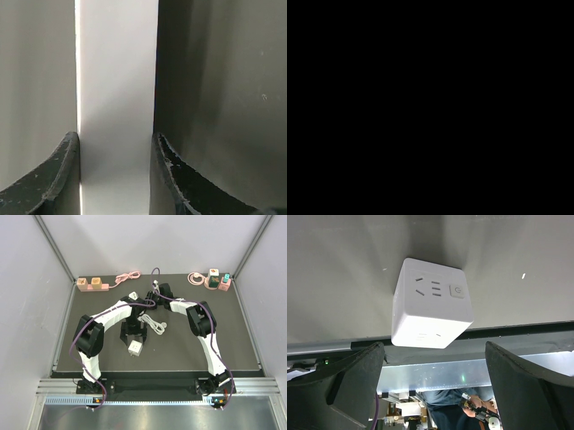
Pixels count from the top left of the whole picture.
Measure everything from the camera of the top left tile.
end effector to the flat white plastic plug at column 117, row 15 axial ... 0.8 inches
